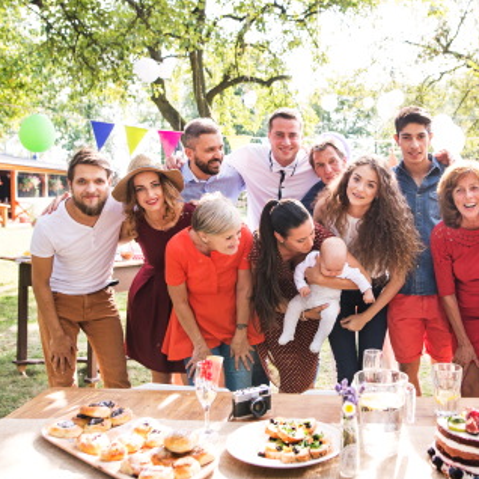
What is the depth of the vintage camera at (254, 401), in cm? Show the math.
Edges: (232, 401), (271, 401)
Physical size ≈ 14.3 cm
Apparent size = 271 − 232 = 39 px
Focal length ≈ 540 px
Distance from the camera = focal length × physical size / apparent size = 540 × 14.3 / 39 = 198.0 cm
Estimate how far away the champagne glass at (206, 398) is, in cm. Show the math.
Edges: (212, 355), (205, 436)
Physical size ≈ 28.4 cm
Apparent size = √((212 − 205)² + (436 − 355)²) = 81 px
Distance from the camera = focal length × physical size / apparent size = 540 × 28.4 / 81 = 189.3 cm
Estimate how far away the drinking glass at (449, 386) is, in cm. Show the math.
Edges: (447, 363), (447, 416)
Physical size ≈ 18.3 cm
Apparent size = 416 − 363 = 53 px
Distance from the camera = focal length × physical size / apparent size = 540 × 18.3 / 53 = 186.5 cm
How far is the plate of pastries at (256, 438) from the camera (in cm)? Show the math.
Edges: (225, 443), (339, 446)
Physical size ≈ 36.7 cm
Apparent size = √((339 − 225)² + (446 − 443)²) = 114 px
Distance from the camera = focal length × physical size / apparent size = 540 × 36.7 / 114 = 173.8 cm
